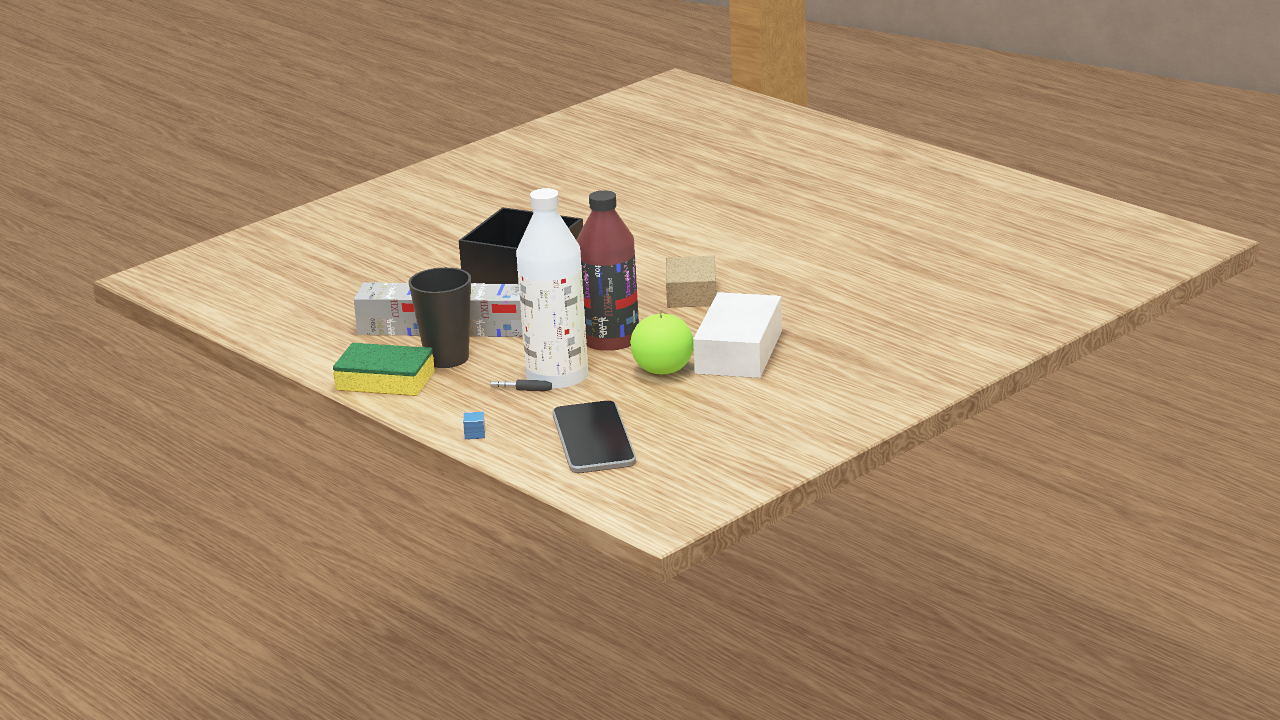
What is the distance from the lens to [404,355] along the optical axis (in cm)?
277.3

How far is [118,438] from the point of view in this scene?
467.6cm

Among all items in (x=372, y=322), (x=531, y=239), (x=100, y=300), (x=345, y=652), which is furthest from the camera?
(x=345, y=652)

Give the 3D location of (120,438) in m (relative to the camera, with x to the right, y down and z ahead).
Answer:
(-0.962, 0.145, 4.676)

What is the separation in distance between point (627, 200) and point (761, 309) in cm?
47.3

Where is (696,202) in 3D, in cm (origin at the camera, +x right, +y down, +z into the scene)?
(7.2, -20.0, 320.8)

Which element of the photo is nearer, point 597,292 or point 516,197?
point 597,292

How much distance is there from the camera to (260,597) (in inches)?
162.70

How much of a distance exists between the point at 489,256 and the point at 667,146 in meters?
0.508

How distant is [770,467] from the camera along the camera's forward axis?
2.562 m

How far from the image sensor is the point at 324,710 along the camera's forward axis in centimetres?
382.2

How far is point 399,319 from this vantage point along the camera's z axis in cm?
288.2

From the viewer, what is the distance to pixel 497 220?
3045mm

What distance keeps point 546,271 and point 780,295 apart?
36.3 cm

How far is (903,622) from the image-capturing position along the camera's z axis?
3.963m

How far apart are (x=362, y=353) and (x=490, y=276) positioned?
24.7 centimetres

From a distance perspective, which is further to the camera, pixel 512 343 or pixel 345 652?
pixel 345 652
